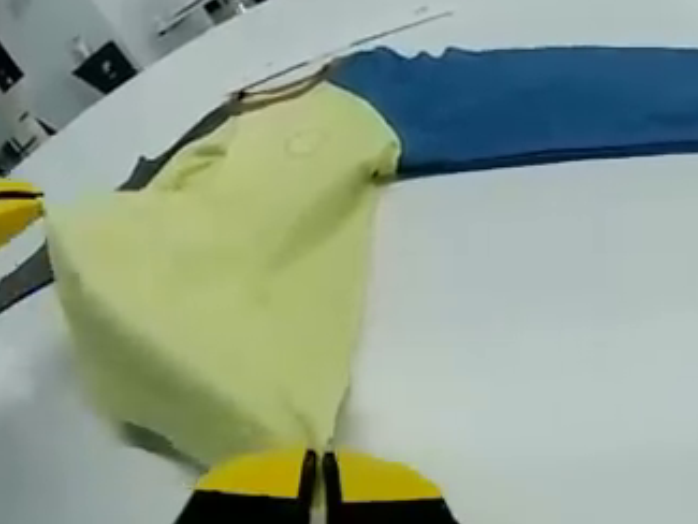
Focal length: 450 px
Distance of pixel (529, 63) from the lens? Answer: about 271 millimetres
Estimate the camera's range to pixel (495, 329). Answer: about 165 millimetres
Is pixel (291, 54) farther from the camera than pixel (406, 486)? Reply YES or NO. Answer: YES
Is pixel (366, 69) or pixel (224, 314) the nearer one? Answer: pixel (224, 314)
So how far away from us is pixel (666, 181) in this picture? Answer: about 165 millimetres
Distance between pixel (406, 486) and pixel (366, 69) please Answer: about 347 millimetres
